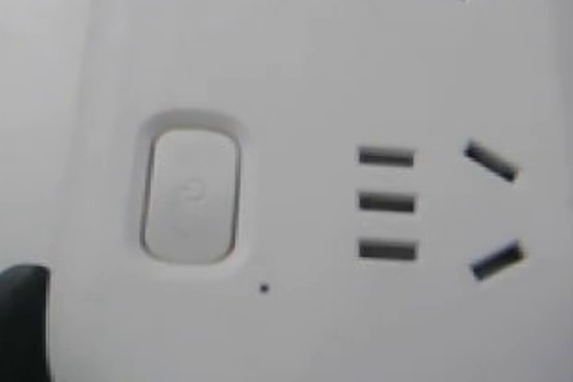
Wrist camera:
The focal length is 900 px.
Not the length, the width: how wide is the switch near 197,160 (centimeters)? Answer: approximately 1.0 cm
How long is the switch near 197,160 at its longest point (centimeters)? Answer: approximately 1.6 cm
Find the depth of the switch near 197,160. [centimeters] Answer: approximately 10.8 cm
